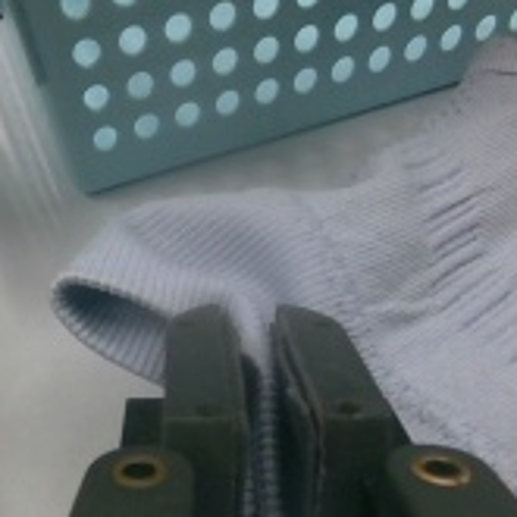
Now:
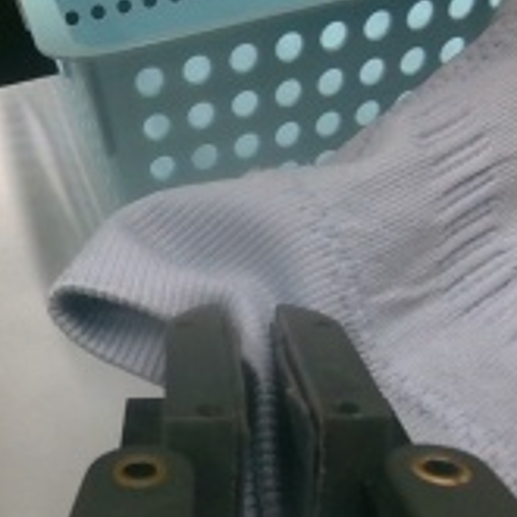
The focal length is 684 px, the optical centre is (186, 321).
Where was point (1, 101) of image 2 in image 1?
out of view
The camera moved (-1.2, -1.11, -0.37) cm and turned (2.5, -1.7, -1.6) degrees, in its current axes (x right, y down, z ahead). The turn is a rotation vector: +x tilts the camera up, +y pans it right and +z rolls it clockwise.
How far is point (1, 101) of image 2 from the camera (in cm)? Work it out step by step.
Same point in image 1: out of view, so can't triangulate
Depth by eye ~ 36.9 cm
